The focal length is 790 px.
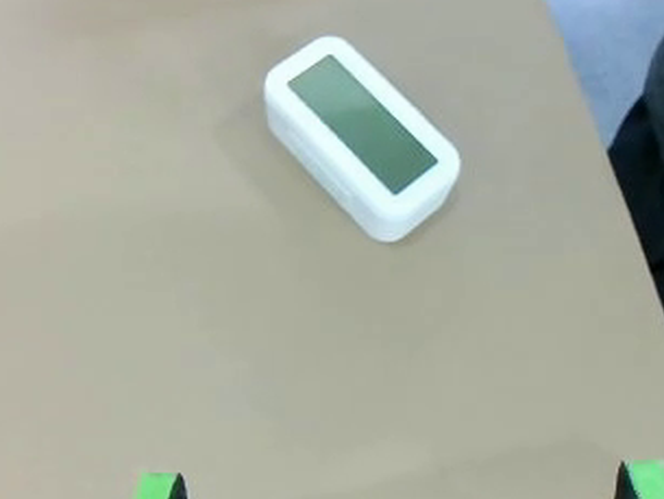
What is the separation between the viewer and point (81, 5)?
595 mm

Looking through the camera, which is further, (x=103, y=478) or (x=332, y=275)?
(x=332, y=275)

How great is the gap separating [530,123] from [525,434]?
229 mm

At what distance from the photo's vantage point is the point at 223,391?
0.49 m

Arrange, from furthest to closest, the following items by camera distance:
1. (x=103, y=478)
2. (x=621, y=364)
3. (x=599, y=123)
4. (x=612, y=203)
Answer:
(x=599, y=123)
(x=612, y=203)
(x=621, y=364)
(x=103, y=478)

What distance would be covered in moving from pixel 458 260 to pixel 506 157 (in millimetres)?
89

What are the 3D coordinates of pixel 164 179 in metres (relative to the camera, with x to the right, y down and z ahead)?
(-0.116, -0.048, 0.543)

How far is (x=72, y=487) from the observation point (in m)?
0.47

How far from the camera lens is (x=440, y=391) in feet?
1.63

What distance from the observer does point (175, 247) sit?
0.53m

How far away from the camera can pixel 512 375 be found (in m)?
0.50

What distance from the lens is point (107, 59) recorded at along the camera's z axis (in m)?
0.58

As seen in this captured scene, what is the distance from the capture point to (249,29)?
0.59 metres

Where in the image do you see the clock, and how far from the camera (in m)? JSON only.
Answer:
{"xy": [362, 140], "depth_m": 0.508}

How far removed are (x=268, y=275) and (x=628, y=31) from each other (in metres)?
1.52

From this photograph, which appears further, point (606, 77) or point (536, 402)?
point (606, 77)

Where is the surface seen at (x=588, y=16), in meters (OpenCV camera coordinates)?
(0.596, -0.551, 1.747)
